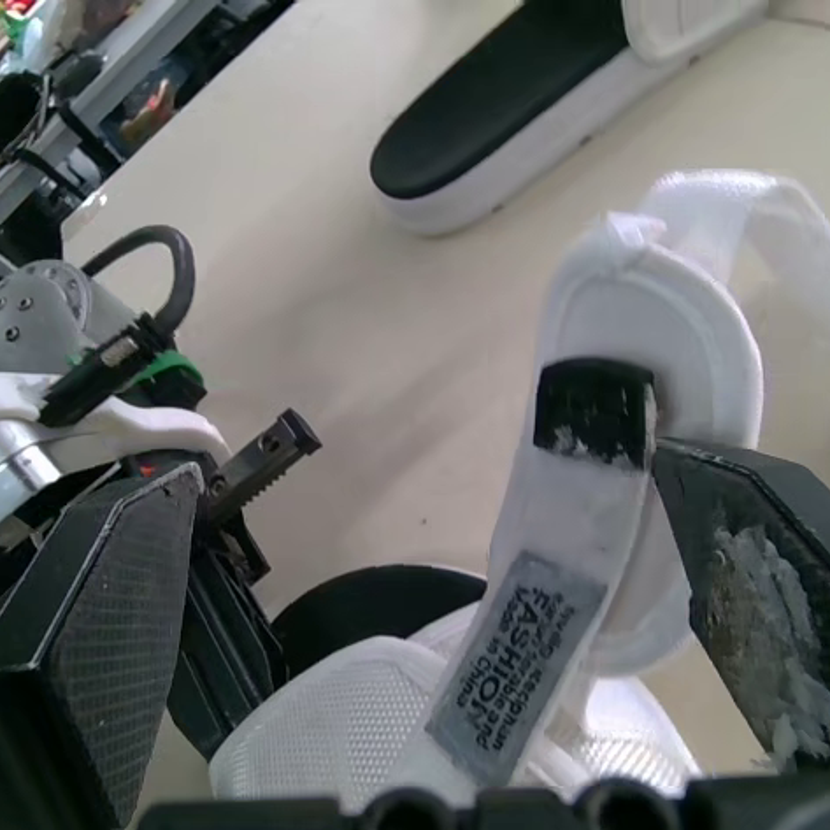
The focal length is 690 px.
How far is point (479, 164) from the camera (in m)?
0.27
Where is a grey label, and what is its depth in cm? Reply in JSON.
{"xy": [544, 606], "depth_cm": 11.2}
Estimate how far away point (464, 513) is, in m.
0.22
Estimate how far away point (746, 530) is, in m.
0.07
